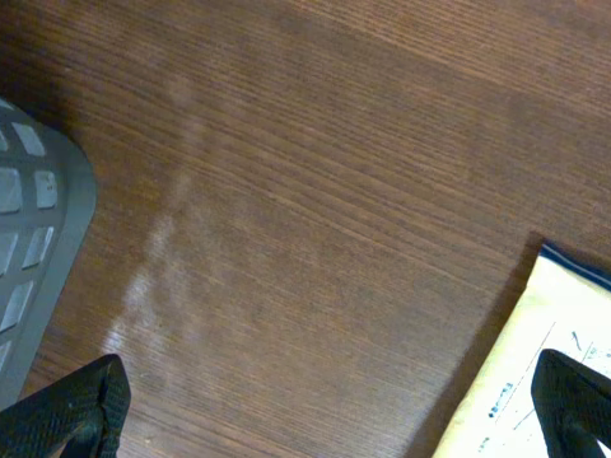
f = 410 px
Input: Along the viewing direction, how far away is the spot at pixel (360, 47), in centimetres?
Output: 22.1
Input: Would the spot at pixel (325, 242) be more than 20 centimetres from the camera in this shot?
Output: yes
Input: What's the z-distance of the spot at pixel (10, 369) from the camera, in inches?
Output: 9.9
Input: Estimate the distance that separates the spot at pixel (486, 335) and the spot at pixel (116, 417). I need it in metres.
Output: 0.195
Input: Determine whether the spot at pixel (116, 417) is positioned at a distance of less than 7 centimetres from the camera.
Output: no
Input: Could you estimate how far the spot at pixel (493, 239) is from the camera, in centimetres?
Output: 21.8
